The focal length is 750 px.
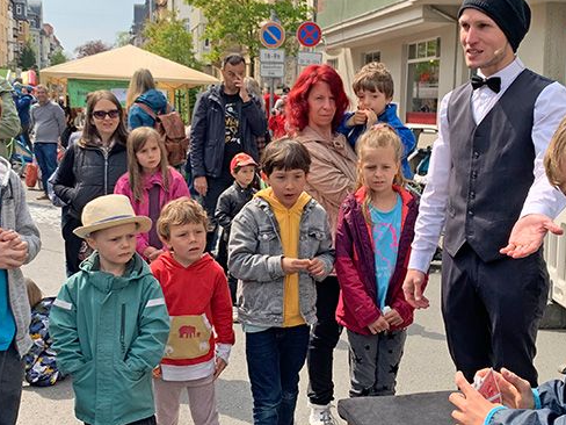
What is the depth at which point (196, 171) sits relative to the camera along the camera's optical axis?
7067 mm

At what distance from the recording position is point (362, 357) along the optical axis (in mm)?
3952

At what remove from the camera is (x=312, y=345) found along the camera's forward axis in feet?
13.8

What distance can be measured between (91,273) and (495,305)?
1.70 m

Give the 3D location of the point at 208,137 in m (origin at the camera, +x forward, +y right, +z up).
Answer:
(6.98, -0.70, 0.69)

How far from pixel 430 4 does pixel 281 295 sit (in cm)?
1505

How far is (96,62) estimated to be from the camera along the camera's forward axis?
14474 mm

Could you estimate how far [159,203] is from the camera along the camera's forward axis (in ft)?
16.8

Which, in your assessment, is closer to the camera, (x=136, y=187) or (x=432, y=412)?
(x=432, y=412)

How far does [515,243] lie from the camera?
269 centimetres

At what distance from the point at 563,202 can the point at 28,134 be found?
13609 mm

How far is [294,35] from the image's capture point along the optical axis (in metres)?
29.9

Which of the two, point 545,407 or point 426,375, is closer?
point 545,407

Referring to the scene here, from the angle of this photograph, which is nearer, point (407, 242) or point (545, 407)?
point (545, 407)

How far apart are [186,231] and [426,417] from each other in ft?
5.30

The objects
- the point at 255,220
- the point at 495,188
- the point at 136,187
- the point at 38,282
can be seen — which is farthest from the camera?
the point at 38,282

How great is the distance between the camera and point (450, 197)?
3.31 metres

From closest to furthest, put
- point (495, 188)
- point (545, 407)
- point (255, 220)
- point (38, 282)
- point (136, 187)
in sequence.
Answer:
point (545, 407) < point (495, 188) < point (255, 220) < point (136, 187) < point (38, 282)

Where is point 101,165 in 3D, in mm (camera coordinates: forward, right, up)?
(5581, -1358, 351)

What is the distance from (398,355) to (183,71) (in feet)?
40.8

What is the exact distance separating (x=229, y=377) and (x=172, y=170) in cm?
153

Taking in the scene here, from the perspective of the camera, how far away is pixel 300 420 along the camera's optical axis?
4513mm

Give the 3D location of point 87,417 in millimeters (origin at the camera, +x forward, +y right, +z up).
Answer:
(3194, -847, -887)
